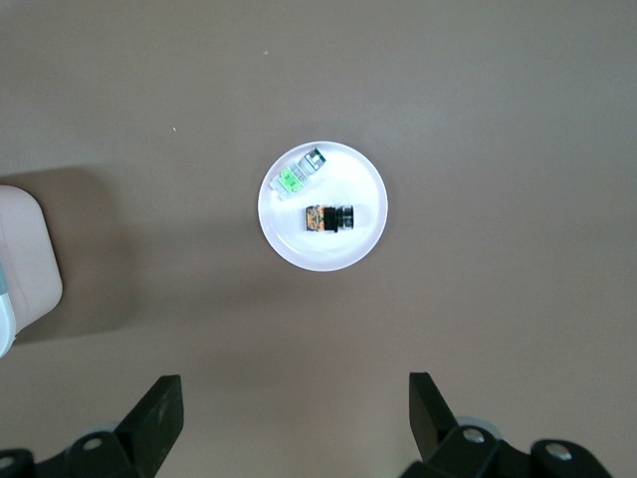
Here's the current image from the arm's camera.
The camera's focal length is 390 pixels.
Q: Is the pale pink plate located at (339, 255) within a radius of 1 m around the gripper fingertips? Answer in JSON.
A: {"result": true}
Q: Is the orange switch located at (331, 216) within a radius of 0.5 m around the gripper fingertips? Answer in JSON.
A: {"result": true}
